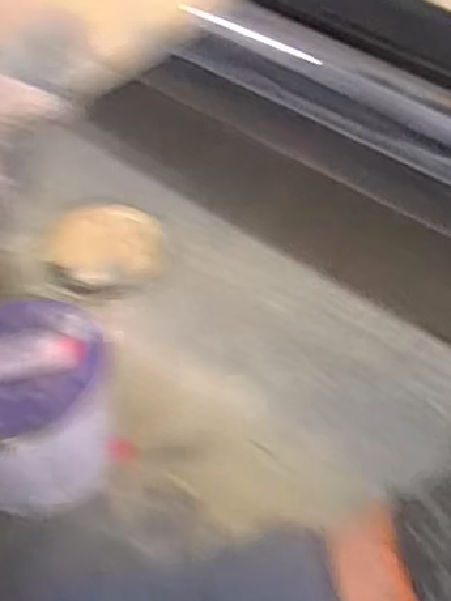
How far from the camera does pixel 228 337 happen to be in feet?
2.91

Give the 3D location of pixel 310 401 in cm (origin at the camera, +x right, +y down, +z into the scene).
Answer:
(8.8, 10.3, 83.4)

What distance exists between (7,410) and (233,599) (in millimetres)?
463

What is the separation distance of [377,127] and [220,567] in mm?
304

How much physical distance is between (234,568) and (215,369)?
56.7 centimetres

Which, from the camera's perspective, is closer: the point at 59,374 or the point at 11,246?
the point at 59,374

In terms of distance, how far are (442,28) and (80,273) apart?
630 mm

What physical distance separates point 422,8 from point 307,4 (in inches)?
3.33

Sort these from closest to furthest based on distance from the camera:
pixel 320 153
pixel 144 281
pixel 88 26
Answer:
pixel 88 26
pixel 320 153
pixel 144 281

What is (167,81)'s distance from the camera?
0.60m

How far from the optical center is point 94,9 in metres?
0.23

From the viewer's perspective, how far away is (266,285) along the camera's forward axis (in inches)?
36.76

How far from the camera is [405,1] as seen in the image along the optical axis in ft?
1.29

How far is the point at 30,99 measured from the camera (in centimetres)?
25.7

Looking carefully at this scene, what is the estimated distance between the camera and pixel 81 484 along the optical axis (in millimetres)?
733

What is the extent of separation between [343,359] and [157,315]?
0.693ft

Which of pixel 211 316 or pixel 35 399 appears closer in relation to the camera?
pixel 35 399

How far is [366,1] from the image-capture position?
0.41 meters

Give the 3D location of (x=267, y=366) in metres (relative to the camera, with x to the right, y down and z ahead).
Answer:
(0.045, 0.069, 0.860)

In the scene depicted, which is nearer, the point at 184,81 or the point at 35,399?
the point at 184,81

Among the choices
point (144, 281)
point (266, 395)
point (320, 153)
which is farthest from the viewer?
point (144, 281)

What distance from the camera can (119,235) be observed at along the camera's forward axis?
96.4 centimetres

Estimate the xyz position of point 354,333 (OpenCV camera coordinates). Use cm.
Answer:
(14.3, 3.6, 88.8)
